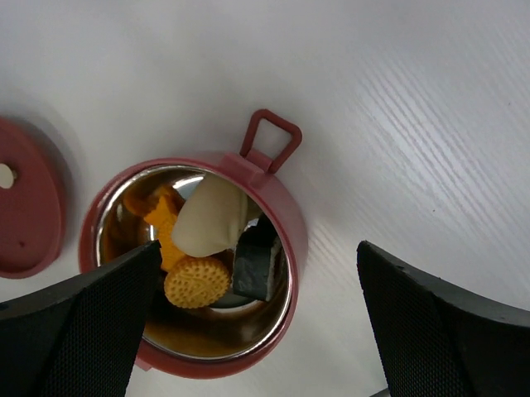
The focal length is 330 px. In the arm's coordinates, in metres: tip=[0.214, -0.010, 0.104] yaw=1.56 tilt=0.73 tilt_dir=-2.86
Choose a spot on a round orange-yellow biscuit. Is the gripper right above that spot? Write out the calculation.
Round orange-yellow biscuit: pixel (195, 283)
Going straight down, the gripper lands at: (271, 228)
Offset right in the image ~ -0.063 m
Offset up in the image ~ -0.056 m
Image right, in the arm's axes = (cos(yaw), sin(yaw)) = (cos(1.56), sin(1.56)) = (0.011, 1.000)
Image up, in the arm's axes = (-sin(yaw), cos(yaw)) = (-1.000, 0.011)
Move = offset right * image right + offset up * image up = -0.063 * (0.011, 1.000) + (-0.056) * (-1.000, 0.011) = (0.055, -0.064) m
New position = tip + move = (0.214, -0.010) + (0.055, -0.064) = (0.269, -0.074) m
Distance to move = sqrt(0.055**2 + (-0.064)**2) = 0.084 m
Lined up (within 0.02 m)? 0.084 >= 0.02, so no
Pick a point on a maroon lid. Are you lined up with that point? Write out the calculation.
Maroon lid: pixel (31, 192)
Going straight down, the gripper lands at: (271, 228)
Offset right in the image ~ -0.233 m
Offset up in the image ~ 0.001 m
Image right, in the arm's axes = (cos(yaw), sin(yaw)) = (cos(1.56), sin(1.56)) = (0.011, 1.000)
Image up, in the arm's axes = (-sin(yaw), cos(yaw)) = (-1.000, 0.011)
Move = offset right * image right + offset up * image up = -0.233 * (0.011, 1.000) + 0.001 * (-1.000, 0.011) = (-0.004, -0.233) m
New position = tip + move = (0.214, -0.010) + (-0.004, -0.233) = (0.210, -0.243) m
Distance to move = sqrt((-0.004)**2 + (-0.233)**2) = 0.233 m
Lined up (within 0.02 m)? 0.233 >= 0.02, so no
